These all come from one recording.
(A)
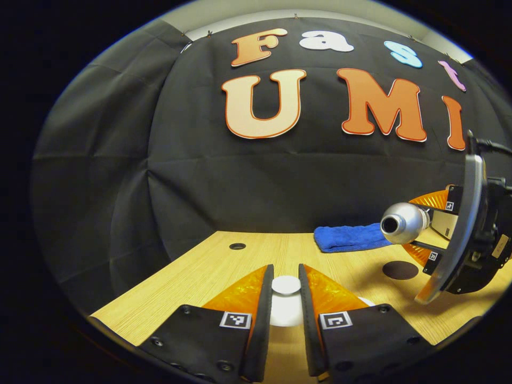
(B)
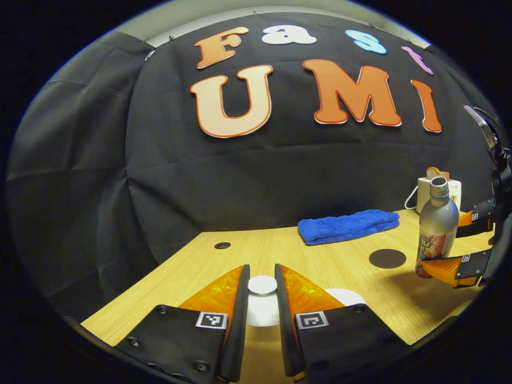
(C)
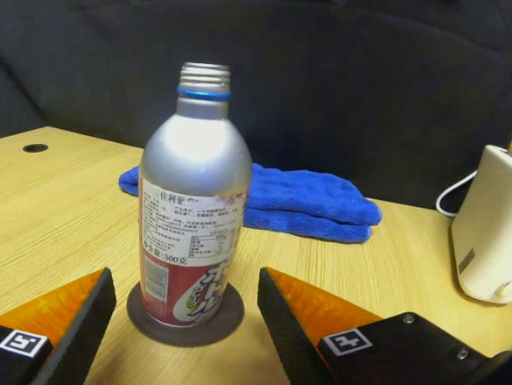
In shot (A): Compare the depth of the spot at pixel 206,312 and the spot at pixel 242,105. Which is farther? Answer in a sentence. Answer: Seen from the camera, of the spot at pixel 206,312 and the spot at pixel 242,105 the further one is the spot at pixel 242,105.
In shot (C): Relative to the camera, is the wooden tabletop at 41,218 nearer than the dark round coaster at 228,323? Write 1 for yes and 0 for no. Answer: 0
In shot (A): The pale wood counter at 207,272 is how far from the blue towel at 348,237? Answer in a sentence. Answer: The Euclidean distance from the blue towel at 348,237 to the pale wood counter at 207,272 measures 44.7 centimetres.
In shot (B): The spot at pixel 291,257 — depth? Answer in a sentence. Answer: Seen from the camera, the spot at pixel 291,257 lies at a depth of 41.8 centimetres.
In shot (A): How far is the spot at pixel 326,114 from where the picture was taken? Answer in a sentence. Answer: The camera sees the spot at pixel 326,114 at a depth of 50.8 centimetres.
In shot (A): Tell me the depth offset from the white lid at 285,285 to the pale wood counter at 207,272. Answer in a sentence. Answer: How much farther the pale wood counter at 207,272 is than the white lid at 285,285 from the camera: 27.2 centimetres.
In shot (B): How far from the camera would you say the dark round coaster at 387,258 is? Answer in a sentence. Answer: The dark round coaster at 387,258 has a depth from the camera of 28.8 centimetres.
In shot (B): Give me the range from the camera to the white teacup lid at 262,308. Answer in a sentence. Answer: The white teacup lid at 262,308 appears at a camera distance of 8.5 centimetres.
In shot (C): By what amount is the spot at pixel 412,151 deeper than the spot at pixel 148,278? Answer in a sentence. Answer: The depth offset of the spot at pixel 412,151 relative to the spot at pixel 148,278 is 23.2 centimetres.
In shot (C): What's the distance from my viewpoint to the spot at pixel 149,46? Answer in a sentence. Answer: The spot at pixel 149,46 has a depth from the camera of 37.1 centimetres.
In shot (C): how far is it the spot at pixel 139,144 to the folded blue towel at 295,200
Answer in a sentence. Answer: From the spot at pixel 139,144 to the folded blue towel at 295,200 it is 34.2 centimetres.
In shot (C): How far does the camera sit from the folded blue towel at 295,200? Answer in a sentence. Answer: The estimated depth of the folded blue towel at 295,200 from the camera is 33.5 centimetres.
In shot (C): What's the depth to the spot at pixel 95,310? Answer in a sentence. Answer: In camera coordinates, the spot at pixel 95,310 has a depth of 10.2 centimetres.
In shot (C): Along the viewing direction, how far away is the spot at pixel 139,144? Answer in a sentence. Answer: Looking through the camera, the spot at pixel 139,144 is about 50.6 centimetres away.
